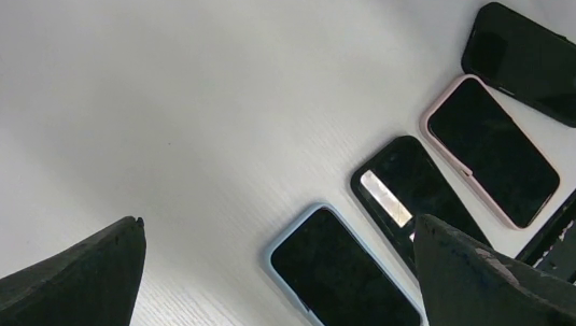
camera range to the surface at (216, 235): 38 centimetres
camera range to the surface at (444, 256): 12 centimetres
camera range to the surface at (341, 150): 41 centimetres
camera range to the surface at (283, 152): 40 centimetres
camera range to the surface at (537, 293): 8 centimetres
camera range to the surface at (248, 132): 39 centimetres
